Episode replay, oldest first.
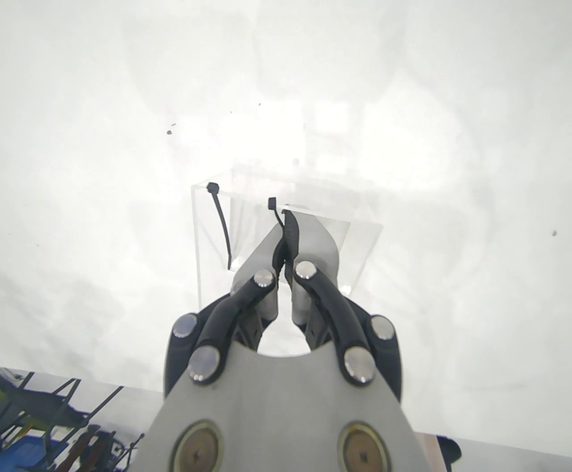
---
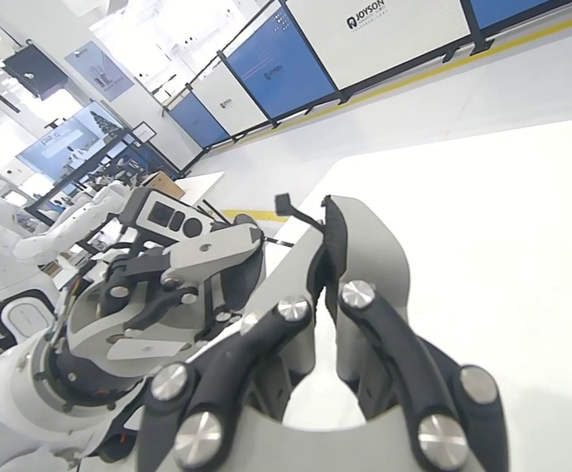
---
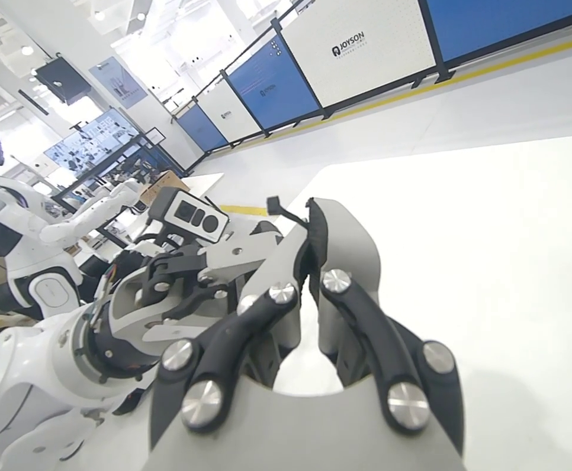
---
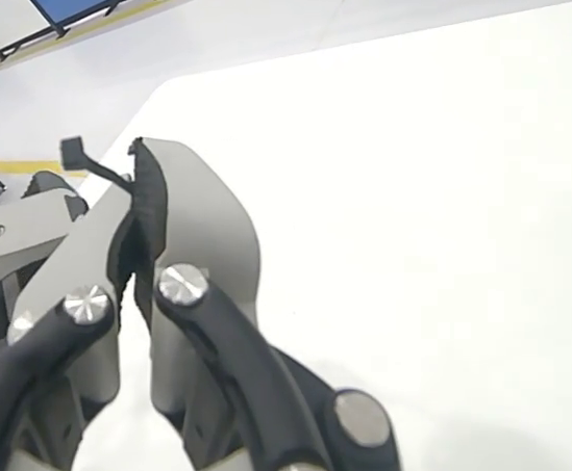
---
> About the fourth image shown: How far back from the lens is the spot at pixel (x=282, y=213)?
The depth is 415 mm.
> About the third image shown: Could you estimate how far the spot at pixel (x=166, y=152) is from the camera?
4705 mm from the camera.
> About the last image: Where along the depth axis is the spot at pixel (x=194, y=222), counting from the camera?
Roughly 104 mm.
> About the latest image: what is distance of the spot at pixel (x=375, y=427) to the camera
82 mm, roughly.
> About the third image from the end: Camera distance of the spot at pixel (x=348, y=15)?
It's 2394 mm away.
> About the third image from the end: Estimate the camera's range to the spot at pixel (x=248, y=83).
Approximately 3825 mm.
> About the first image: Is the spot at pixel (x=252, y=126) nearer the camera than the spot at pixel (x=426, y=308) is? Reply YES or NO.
YES
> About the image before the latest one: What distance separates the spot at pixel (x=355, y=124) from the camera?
Approximately 2454 mm.
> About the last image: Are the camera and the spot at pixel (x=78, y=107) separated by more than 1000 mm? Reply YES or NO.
YES
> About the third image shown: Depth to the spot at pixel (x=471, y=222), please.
Somewhere near 321 mm.
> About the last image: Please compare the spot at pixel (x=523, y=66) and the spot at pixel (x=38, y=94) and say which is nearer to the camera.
The closer one is the spot at pixel (x=523, y=66).
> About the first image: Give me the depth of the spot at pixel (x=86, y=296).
About 216 mm from the camera.
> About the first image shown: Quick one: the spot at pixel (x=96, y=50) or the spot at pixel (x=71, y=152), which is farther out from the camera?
Farther: the spot at pixel (x=71, y=152)
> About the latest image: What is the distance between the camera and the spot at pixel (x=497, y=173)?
Its depth is about 356 mm.
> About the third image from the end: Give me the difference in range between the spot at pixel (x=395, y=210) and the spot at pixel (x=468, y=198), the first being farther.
By about 93 mm.
